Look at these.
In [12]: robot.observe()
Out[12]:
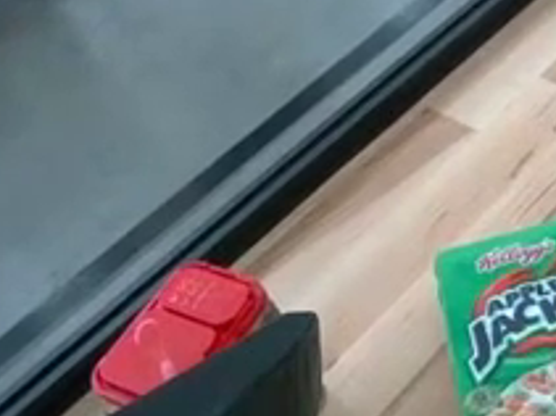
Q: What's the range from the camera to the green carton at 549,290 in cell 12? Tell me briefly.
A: Depth: 340 mm.
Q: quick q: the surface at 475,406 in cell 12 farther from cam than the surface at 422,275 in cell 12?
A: nope
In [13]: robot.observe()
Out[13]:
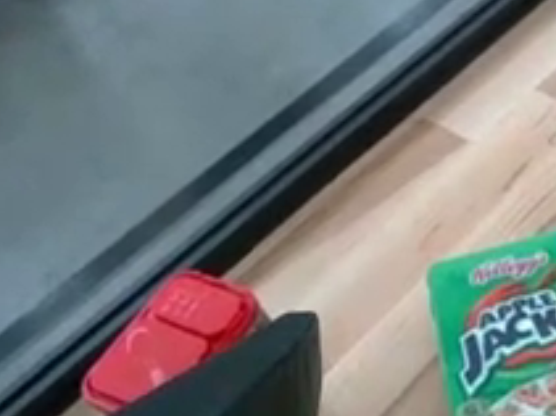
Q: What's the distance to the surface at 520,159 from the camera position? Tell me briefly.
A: Maybe 460 mm.
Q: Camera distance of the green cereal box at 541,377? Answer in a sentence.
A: It's 316 mm away.
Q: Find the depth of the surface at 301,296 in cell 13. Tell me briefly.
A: 449 mm or so.
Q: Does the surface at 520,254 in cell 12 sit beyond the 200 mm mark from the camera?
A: yep
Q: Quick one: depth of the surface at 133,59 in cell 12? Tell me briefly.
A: Somewhere near 2439 mm.
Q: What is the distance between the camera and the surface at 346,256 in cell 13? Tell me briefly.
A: 457 mm from the camera.
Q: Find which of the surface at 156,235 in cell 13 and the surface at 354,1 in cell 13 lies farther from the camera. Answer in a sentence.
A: The surface at 354,1 in cell 13 lies farther out.
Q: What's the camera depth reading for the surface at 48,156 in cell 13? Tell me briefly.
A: Estimated at 2268 mm.
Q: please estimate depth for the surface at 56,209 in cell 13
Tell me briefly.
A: Close to 2102 mm.
